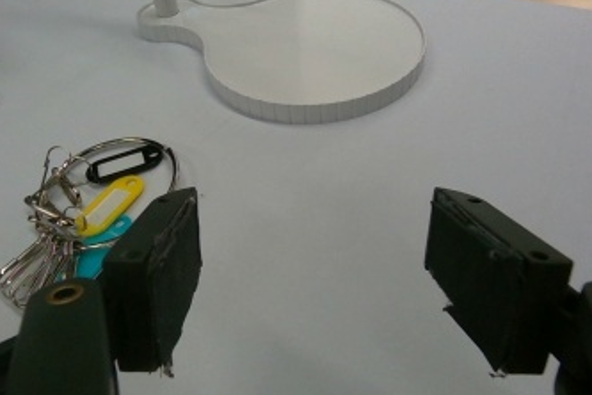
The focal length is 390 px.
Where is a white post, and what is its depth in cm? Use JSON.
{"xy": [166, 9], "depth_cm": 34.1}
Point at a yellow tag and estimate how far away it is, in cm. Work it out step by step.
Location: (116, 196)
Edge pixels: (79, 234), (138, 178)
Span in the image = √((138 - 79)² + (234 - 178)²) = 81 px
Real span ≈ 4.7 cm
Depth = focal length × real span / span in the image = 390 × 4.7 / 81 = 22.6 cm
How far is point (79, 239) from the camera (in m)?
0.205
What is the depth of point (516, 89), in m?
0.260
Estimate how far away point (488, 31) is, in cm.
30.7
